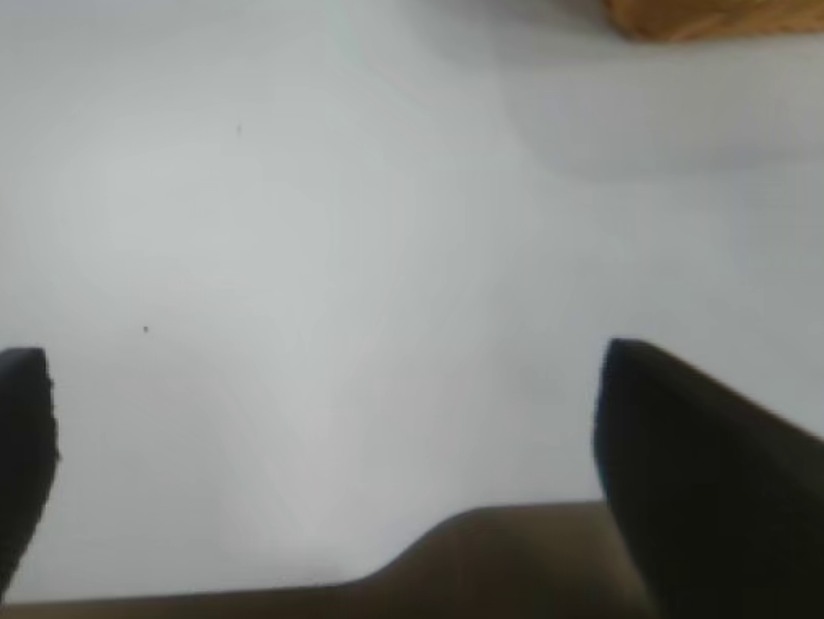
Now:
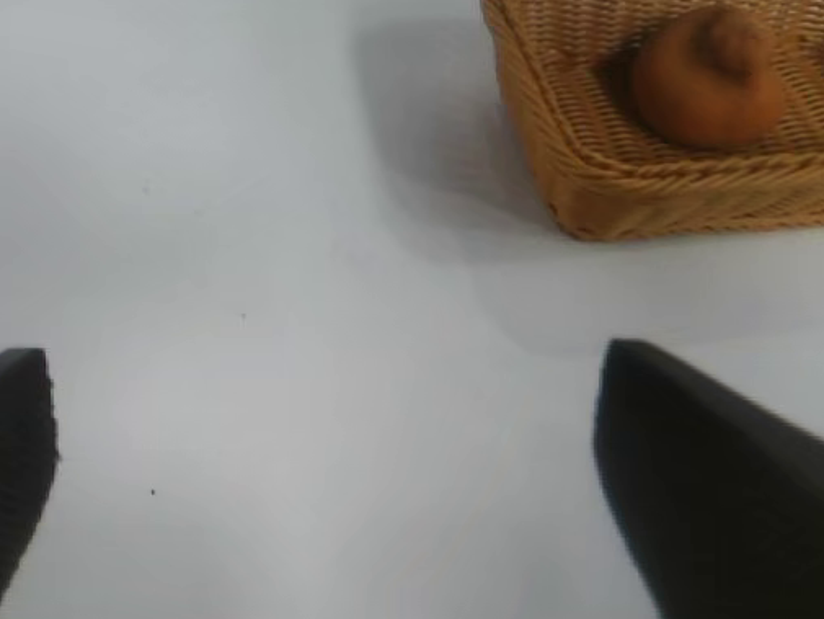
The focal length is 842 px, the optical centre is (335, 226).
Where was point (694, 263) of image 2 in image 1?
[761, 70]
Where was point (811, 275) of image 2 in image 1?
out of view
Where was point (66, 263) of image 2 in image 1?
[36, 56]
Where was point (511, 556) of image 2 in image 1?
[527, 397]
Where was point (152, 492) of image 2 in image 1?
[144, 329]
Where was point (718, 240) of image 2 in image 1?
[793, 42]
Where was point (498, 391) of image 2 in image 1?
[526, 218]
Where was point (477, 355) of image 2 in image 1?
[505, 177]
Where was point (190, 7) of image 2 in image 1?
out of view
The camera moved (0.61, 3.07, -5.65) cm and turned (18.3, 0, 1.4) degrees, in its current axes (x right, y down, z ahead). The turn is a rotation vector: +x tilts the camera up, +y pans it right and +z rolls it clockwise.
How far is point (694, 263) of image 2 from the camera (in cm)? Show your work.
Match in image 1: (761, 70)
Lens distortion: small
Without the rotation = (761, 70) rotated by (-18.3, 0, -1.4) degrees = (756, 331)
Disparity in y = 331 - 263 = 68 px
Pixels from centre = 331 - 226 = 105 px
Depth = (focal length * move down - pixels from centre * move ahead) / disparity = (842 * 3.07 - 105 * (-5.65)) / 68 = (2584.94 - (-593.25)) / 68 = 3178.19 / 68 = 46.7 cm
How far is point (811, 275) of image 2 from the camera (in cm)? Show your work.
Match in image 1: out of view, so can't triangulate
Depth ~ 46.0 cm
